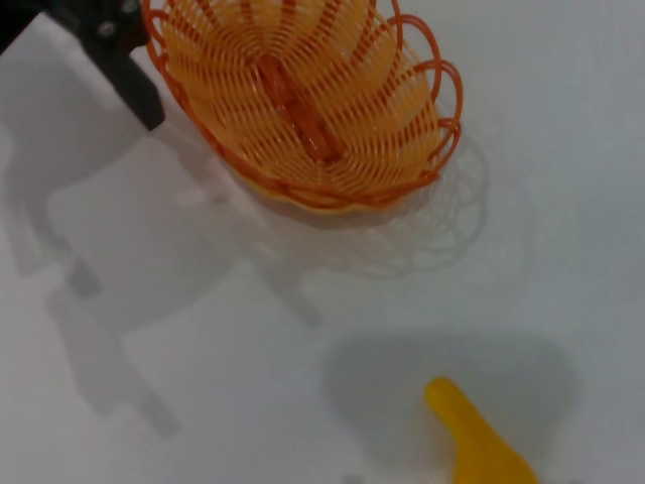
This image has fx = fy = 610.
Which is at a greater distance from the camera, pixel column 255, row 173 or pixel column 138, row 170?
pixel column 138, row 170
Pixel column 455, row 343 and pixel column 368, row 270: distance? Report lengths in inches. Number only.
2.0
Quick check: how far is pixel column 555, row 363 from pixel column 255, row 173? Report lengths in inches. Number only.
5.9
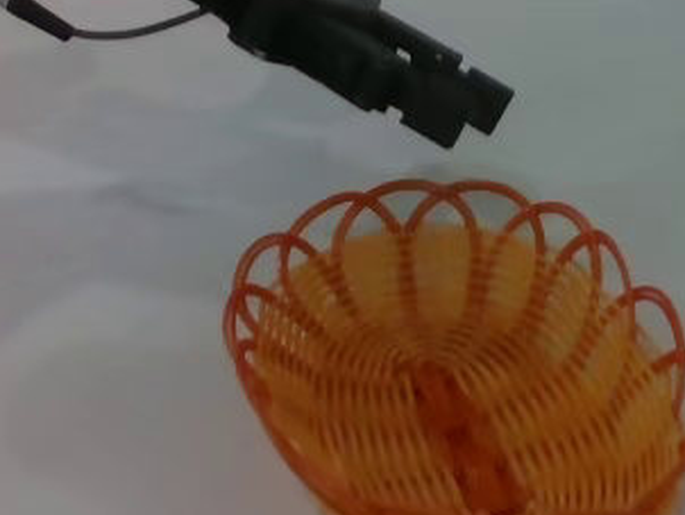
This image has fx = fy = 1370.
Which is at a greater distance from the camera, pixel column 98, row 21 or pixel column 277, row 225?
pixel column 98, row 21
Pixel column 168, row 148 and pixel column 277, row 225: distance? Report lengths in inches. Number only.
3.7
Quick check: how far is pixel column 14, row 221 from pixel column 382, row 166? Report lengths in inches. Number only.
6.0
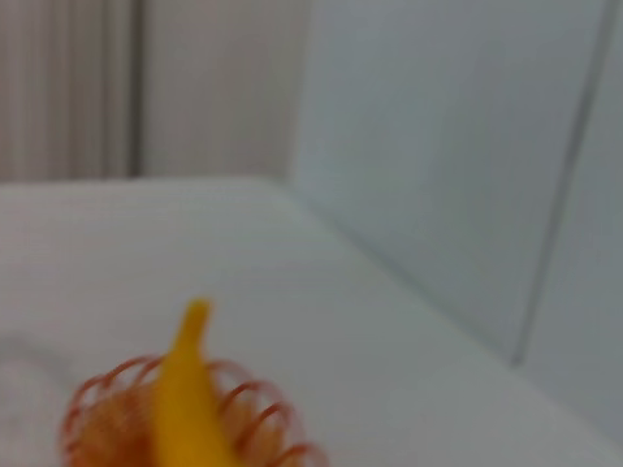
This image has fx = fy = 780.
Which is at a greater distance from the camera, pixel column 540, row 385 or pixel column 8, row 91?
pixel column 8, row 91
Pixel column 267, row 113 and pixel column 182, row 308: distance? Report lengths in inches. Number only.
30.0
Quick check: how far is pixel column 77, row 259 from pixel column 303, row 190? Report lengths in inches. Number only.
11.8
